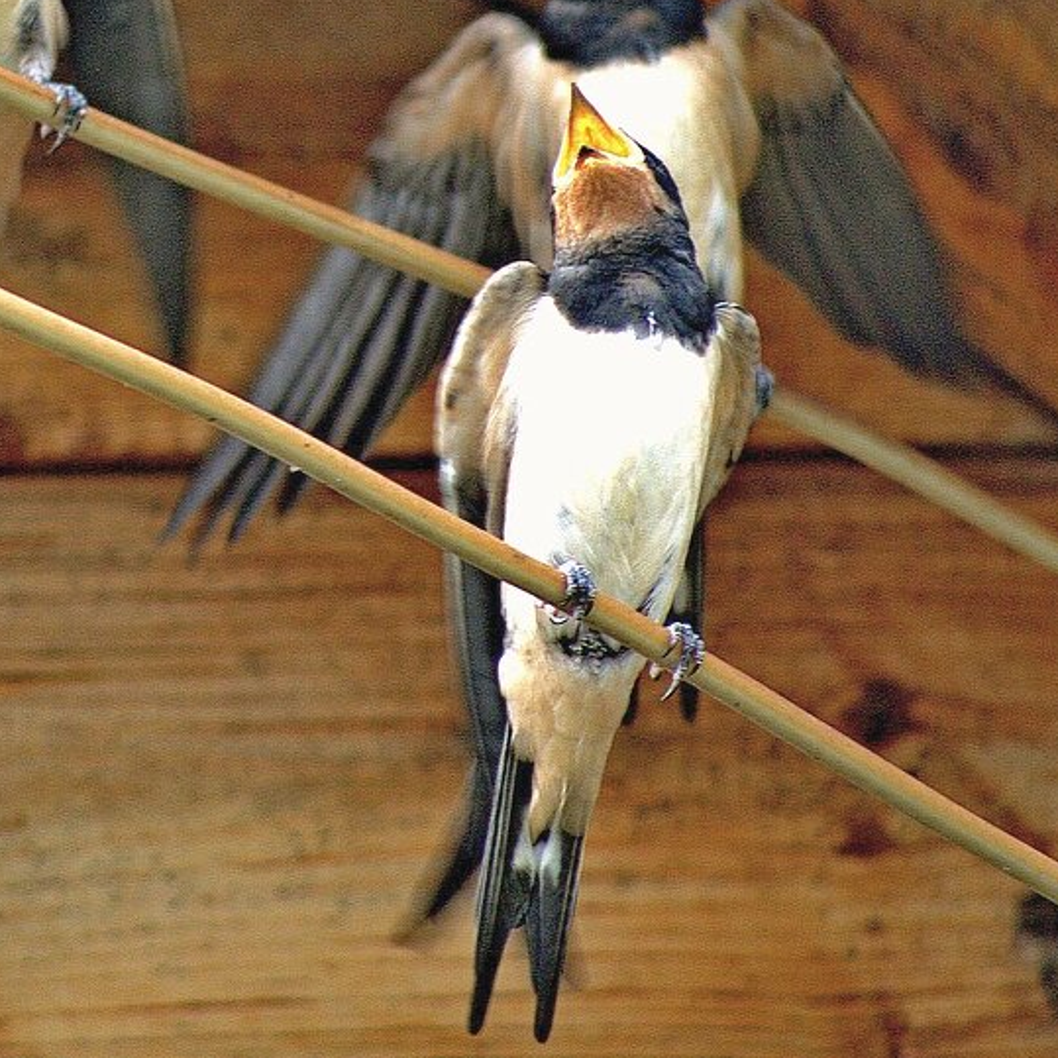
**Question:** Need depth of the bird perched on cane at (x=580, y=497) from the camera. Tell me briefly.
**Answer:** 26.5 inches.

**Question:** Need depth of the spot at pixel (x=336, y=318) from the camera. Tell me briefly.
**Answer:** 30.2 inches.

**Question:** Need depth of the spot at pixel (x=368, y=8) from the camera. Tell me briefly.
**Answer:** 31.1 inches.

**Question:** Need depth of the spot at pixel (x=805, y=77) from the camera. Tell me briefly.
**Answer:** 29.3 inches.

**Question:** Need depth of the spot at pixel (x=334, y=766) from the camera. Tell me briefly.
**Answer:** 30.0 inches.

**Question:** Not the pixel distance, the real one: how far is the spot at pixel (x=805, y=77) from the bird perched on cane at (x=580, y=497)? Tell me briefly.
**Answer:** Around 4.4 inches.

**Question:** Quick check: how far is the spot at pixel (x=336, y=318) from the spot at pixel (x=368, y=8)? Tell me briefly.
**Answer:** Approximately 2.5 inches.

